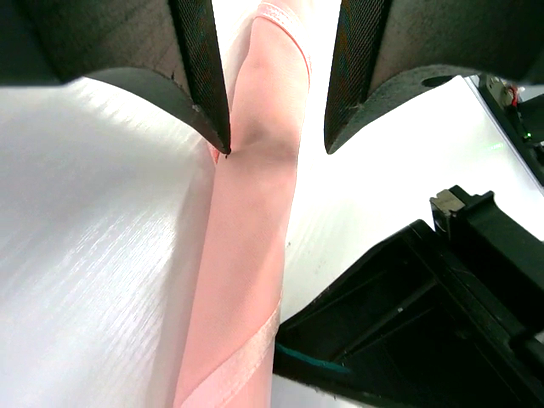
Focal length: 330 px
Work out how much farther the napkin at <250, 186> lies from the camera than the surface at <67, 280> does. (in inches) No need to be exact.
1
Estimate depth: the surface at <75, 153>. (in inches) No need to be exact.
5
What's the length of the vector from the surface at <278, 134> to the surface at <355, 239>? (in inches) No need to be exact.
4
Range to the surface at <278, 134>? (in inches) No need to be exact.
6
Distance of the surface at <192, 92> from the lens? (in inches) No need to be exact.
3
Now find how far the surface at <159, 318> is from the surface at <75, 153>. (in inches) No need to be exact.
3
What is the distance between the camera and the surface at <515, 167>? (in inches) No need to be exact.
18
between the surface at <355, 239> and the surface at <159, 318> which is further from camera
surface at <355, 239>
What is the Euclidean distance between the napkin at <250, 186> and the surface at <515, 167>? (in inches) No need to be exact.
18
